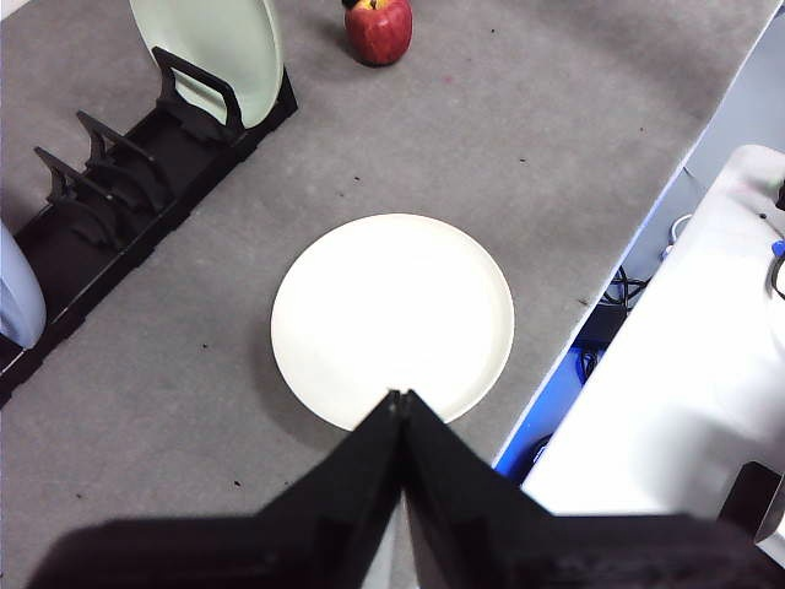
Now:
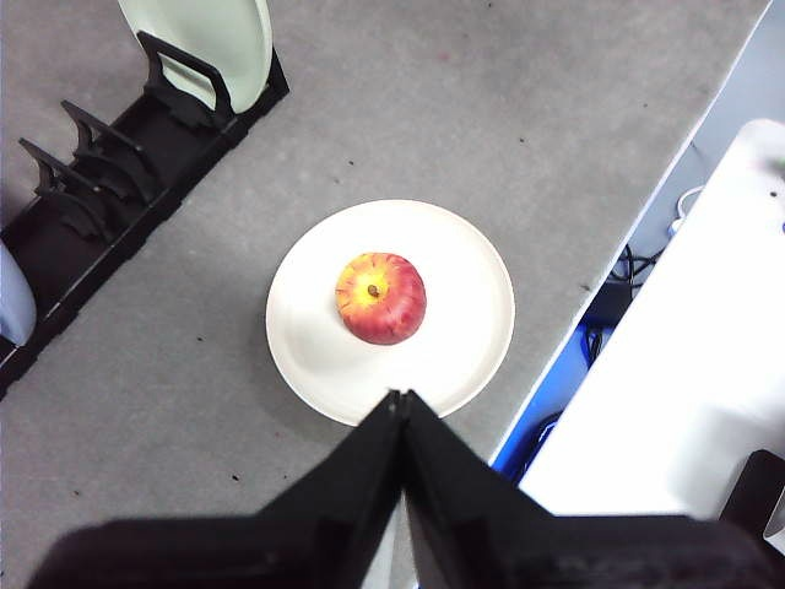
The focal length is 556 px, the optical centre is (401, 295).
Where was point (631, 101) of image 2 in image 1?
[627, 124]
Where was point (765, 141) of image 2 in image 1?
[755, 168]
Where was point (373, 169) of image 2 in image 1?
[378, 185]
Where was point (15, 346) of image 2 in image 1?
[22, 349]
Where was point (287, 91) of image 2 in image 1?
[296, 108]
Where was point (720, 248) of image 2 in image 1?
[714, 267]
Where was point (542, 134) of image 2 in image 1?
[542, 154]
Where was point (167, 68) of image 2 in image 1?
[180, 83]
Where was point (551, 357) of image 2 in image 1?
[549, 369]
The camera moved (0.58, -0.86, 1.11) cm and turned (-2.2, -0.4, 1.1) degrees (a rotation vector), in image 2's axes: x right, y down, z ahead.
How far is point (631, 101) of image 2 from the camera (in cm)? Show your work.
Same point in image 1: (627, 124)
Lens distortion: small
Corrected for the turn = (627, 124) rotated by (2.2, 0.4, -1.1) degrees = (631, 95)
Shift in y = 95 − 101 = -6 px, too small to triangulate
Estimated depth ≈ 54.0 cm
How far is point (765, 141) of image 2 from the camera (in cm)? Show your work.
Same point in image 1: (755, 168)
Lens distortion: small
Corrected for the turn = (755, 168) rotated by (2.2, 0.4, -1.1) degrees = (761, 138)
Shift in x = 761 − 765 = -4 px, too small to triangulate
Estimated depth ≈ 51.0 cm
